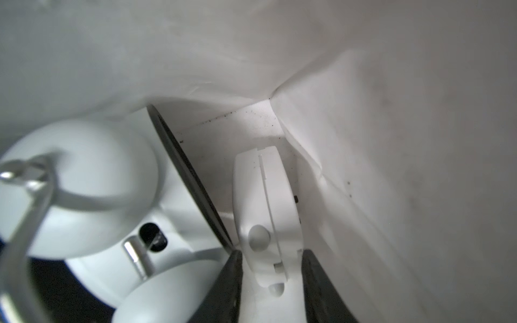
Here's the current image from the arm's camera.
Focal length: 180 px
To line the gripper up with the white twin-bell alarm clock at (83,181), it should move 6.9 cm left and 5.0 cm up.
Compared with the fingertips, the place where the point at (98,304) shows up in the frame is lower.
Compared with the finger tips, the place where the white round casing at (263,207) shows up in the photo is higher.
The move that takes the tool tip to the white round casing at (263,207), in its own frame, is 0.3 cm left, 0.8 cm up and 2.9 cm forward.
